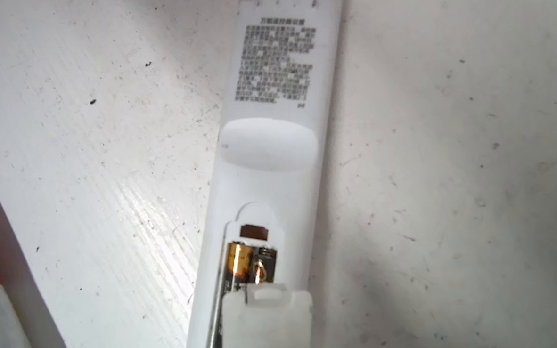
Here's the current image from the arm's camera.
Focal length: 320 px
Tell me the distance from the viewpoint to pixel (343, 119). (in inches) A rough figure will do.

6

depth from camera for pixel (382, 116)
(in inches) A rough figure will do.

6

Report the point-to-point distance between pixel (467, 143) and pixel (195, 121). (in inches) A rough figure will do.

5

How far does pixel (195, 121) lie from the point of view of this shot? (in inches) A rough figure will do.

6

